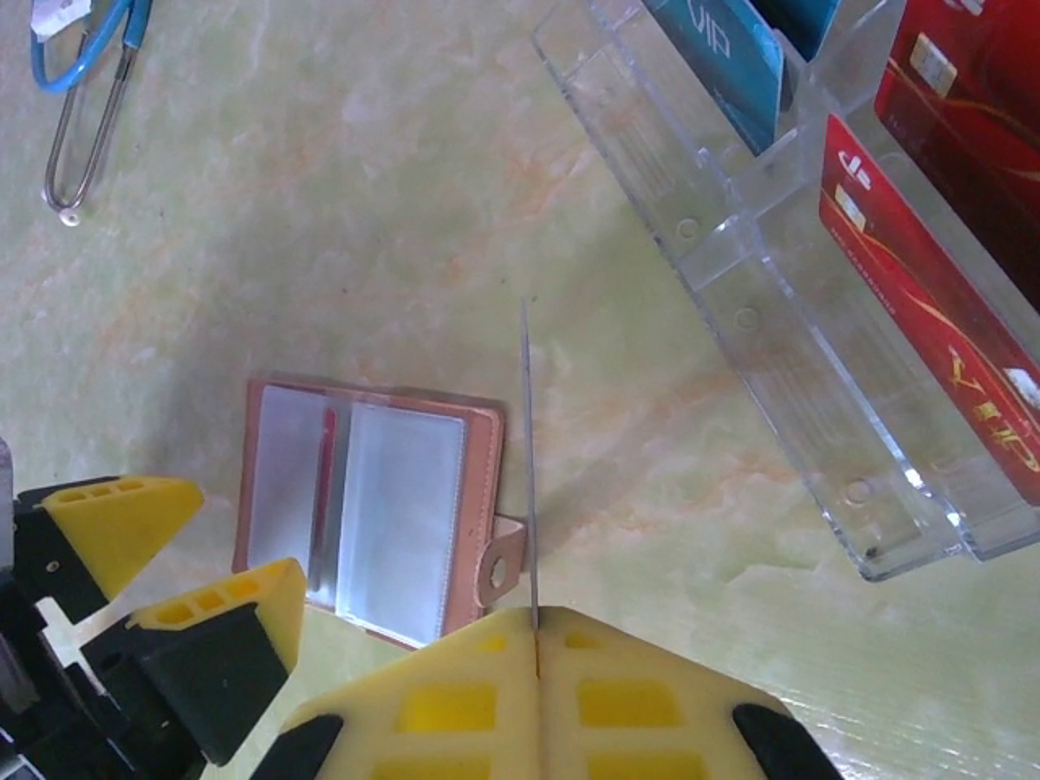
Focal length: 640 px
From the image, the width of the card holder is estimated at 10.7 centimetres.
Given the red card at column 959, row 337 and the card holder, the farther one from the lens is the card holder.
